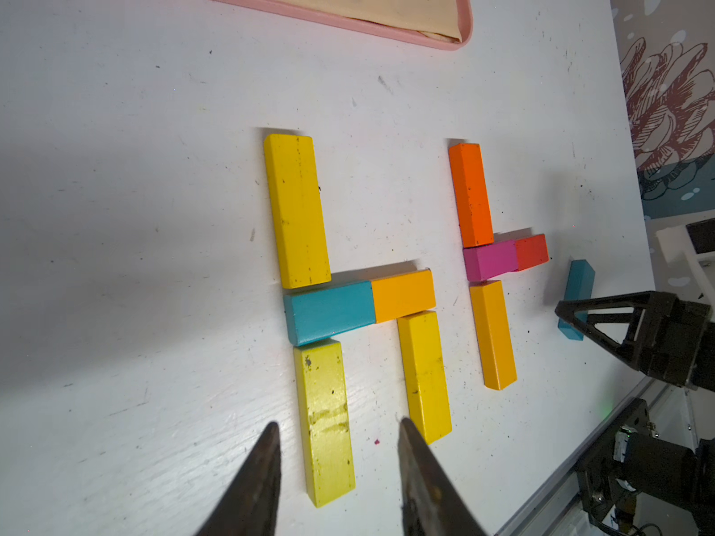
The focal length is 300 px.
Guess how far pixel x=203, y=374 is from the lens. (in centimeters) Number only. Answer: 16.4
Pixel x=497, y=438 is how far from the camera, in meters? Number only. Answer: 0.302
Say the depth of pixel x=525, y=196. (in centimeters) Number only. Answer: 35.5
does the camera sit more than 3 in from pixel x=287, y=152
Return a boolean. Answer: True
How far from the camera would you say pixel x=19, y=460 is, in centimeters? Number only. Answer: 12.2
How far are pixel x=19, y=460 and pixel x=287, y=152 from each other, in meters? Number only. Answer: 0.190
